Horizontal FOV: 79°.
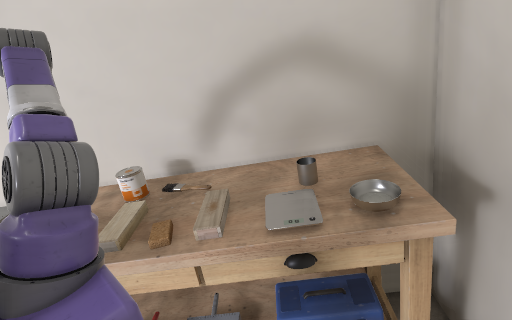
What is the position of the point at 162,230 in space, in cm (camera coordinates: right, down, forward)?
(-29.4, 22.2, 97.4)

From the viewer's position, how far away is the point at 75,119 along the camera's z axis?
1.392 metres

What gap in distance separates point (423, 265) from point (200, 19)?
1.177 m

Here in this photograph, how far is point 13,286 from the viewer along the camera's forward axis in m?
0.429

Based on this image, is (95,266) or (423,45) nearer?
(95,266)

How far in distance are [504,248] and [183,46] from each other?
4.523 ft

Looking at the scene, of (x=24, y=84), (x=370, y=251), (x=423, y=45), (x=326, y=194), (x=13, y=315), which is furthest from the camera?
(x=423, y=45)

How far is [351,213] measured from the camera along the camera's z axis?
934 mm

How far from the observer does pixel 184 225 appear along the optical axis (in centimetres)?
103.5

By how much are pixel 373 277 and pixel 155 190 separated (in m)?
1.129

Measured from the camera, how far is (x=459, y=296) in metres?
1.378

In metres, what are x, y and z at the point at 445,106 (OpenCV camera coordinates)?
(0.771, -0.218, 1.259)

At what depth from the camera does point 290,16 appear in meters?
1.217

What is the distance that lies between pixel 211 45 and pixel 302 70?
388 mm

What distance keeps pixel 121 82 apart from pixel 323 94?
0.867 metres

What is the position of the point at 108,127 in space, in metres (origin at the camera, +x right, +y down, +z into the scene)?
(-0.668, -0.147, 1.402)

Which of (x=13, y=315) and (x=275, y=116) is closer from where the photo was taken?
(x=13, y=315)

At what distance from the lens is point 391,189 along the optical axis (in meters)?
0.985

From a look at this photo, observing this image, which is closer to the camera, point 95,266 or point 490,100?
point 95,266

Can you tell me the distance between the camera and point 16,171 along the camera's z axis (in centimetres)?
41.5

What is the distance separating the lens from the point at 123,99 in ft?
4.442

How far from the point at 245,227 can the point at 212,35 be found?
78.2 centimetres

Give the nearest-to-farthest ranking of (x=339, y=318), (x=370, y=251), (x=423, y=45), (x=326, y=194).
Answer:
(x=370, y=251) → (x=326, y=194) → (x=339, y=318) → (x=423, y=45)
